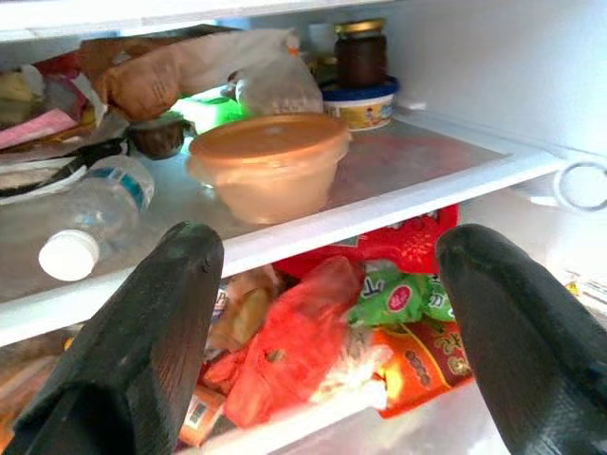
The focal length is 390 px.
> Estimate how far the orange lidded tub at <268, 161> lies from the spot at pixel <82, 161> in the physical scene.
(A) 14.4cm
(B) 6.2cm
(C) 9.5cm
(D) 21.8cm
D
> The orange lidded tub at <268, 161> and the spot at pixel <326, 366>: which of them is farther from the lens?
(A) the orange lidded tub at <268, 161>
(B) the spot at pixel <326, 366>
B
> i need the depth for the spot at pixel <282, 409>
(A) 11.0cm
(B) 35.8cm
(C) 19.8cm
B
> Depth of the spot at pixel <82, 161> from the viewer?
(A) 36.6cm
(B) 77.2cm
A
> At what distance from the camera does the spot at pixel <441, 246> appear?
(A) 10.1cm
(B) 16.8cm
A
> Is the spot at pixel <256, 106> more in the foreground than the spot at pixel <303, 163>?
(A) No
(B) Yes
A
> I need to know if the spot at pixel <266, 295> is closer than 21cm to the camera.
(A) No
(B) Yes
A
> In the actual world, the spot at pixel <256, 106> is how far from the spot at pixel <282, 409>?
(A) 19.9cm
(B) 32.6cm
B
